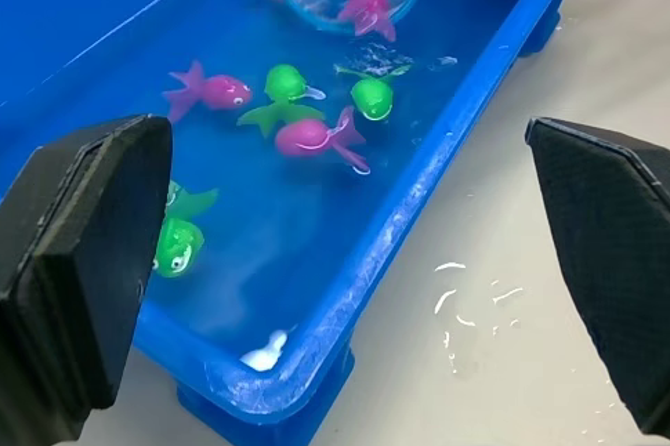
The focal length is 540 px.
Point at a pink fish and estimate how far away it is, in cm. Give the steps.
Position in the image: (221, 93)
Edge pixels: (165, 96), (236, 80)
Apparent size = sqrt((236 - 165)^2 + (96 - 80)^2) = 73 px
True size ≈ 3.3 cm
Depth = focal length * true size / apparent size = 540 * 3.3 / 73 = 24.4 cm
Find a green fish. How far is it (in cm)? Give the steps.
Position in the image: (372, 93)
Edge pixels: (372, 76), (372, 120)
Apparent size = 120 - 76 = 44 px
True size ≈ 1.9 cm
Depth = focal length * true size / apparent size = 540 * 1.9 / 44 = 23.3 cm
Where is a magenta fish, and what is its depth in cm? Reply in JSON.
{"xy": [366, 10], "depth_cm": 26.7}
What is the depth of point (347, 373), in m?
0.18
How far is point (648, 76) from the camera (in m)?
0.30
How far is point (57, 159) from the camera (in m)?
0.07
